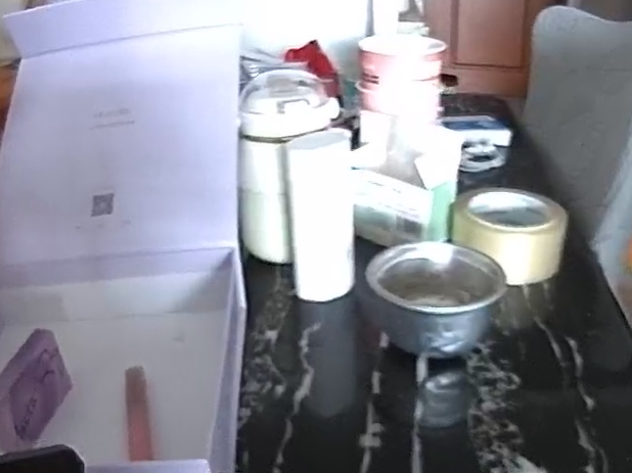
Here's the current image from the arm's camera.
Input: Is it true that the tape roll at pixel x=517, y=227 is anywhere but the right half of the image?
Output: no
Input: If a hook dragged the tape roll at pixel x=517, y=227 horizontally until it reached the nearer side edge of the picture, would it move left or right?
Output: right
